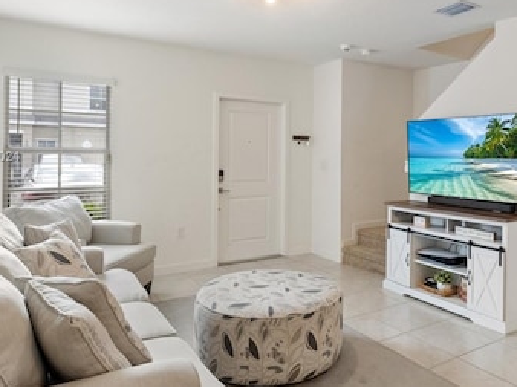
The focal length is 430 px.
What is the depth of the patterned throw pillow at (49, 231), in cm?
266.4
